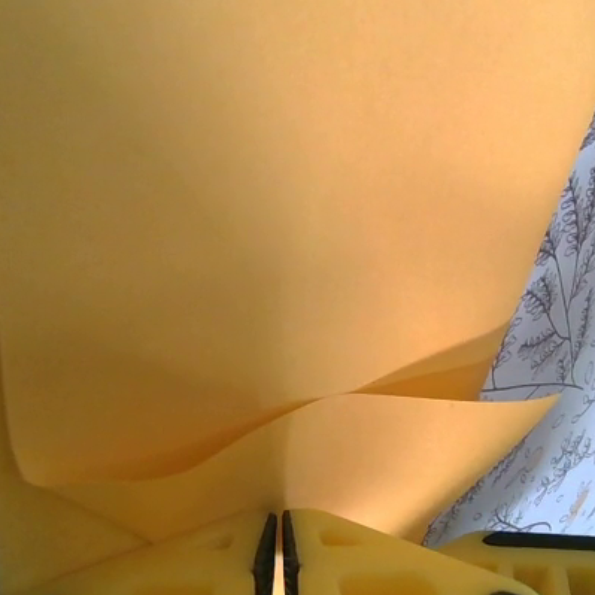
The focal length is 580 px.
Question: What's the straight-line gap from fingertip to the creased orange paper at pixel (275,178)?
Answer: The gap is 5.8 cm.

